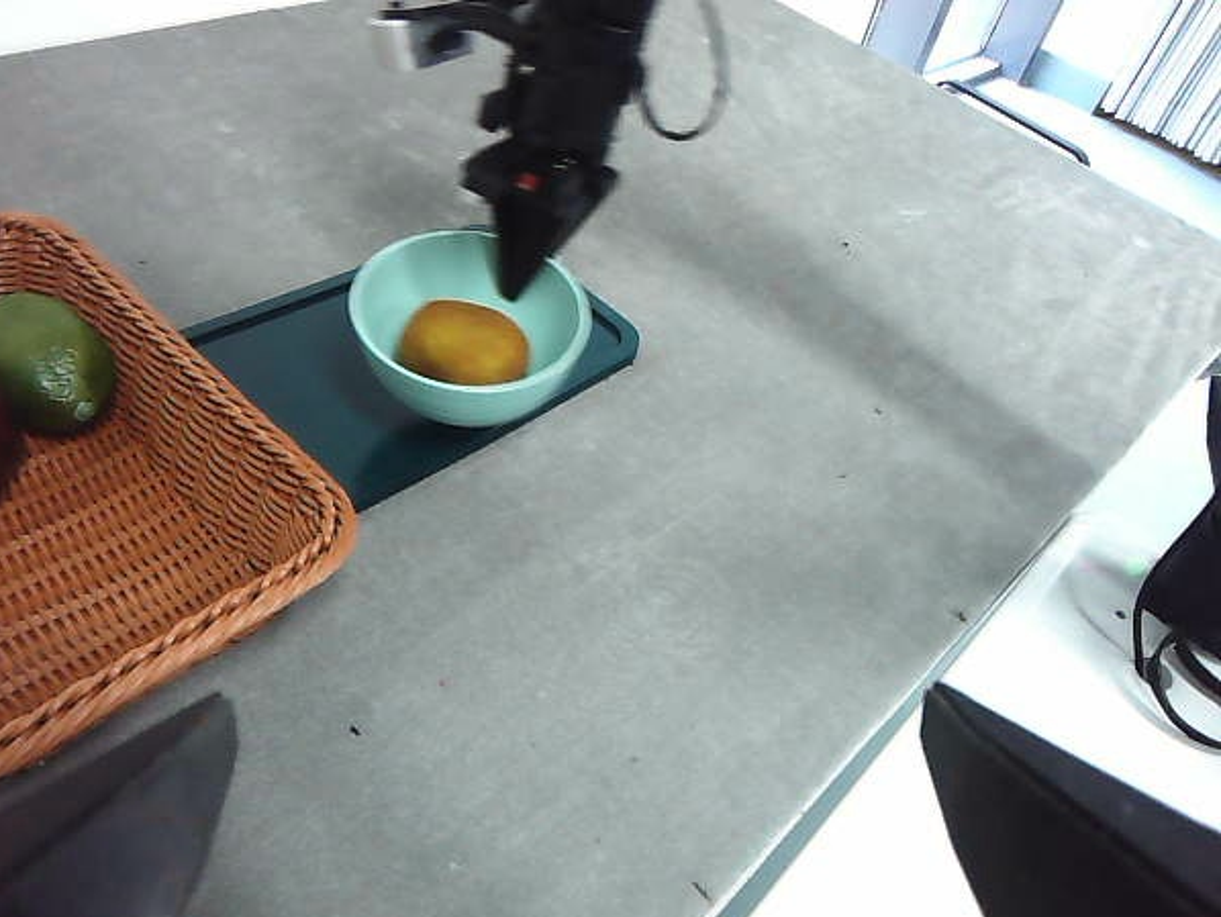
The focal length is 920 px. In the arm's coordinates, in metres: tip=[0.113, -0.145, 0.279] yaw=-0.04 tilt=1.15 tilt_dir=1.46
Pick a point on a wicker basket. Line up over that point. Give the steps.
Wicker basket: at (148, 536)
Spot straight below the gripper: below the picture
Gap right in the picture ≈ -0.168 m
Gap up in the picture ≈ 0.228 m
Picture right, in the arm's axes = (cos(yaw), sin(yaw)) = (cos(-0.04), sin(-0.04)) = (0.999, -0.040)
Picture up, in the arm's axes = (-sin(yaw), cos(yaw)) = (0.040, 0.999)
Move = gap right * picture right + gap up * picture up = -0.168 * (0.999, -0.040) + 0.228 * (0.040, 0.999) = (-0.159, 0.234) m
Target = tip + move = (0.113, -0.145) + (-0.159, 0.234) = (-0.046, 0.089) m
Distance to move = sqrt((-0.159)^2 + 0.234^2) = 0.283 m
Already lined up (within 0.02 m)? 0.283 >= 0.02, so no
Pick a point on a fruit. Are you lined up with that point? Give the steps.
Fruit: at (29, 342)
Spot straight below the gripper: below the picture
Gap right in the picture ≈ -0.229 m
Gap up in the picture ≈ 0.287 m
Picture right, in the arm's axes = (cos(yaw), sin(yaw)) = (cos(-0.04), sin(-0.04)) = (0.999, -0.040)
Picture up, in the arm's axes = (-sin(yaw), cos(yaw)) = (0.040, 0.999)
Move = gap right * picture right + gap up * picture up = -0.229 * (0.999, -0.040) + 0.287 * (0.040, 0.999) = (-0.217, 0.296) m
Target = tip + move = (0.113, -0.145) + (-0.217, 0.296) = (-0.104, 0.151) m
Distance to move = sqrt((-0.217)^2 + 0.296^2) = 0.367 m
Lined up (within 0.02 m)? 0.367 >= 0.02, so no
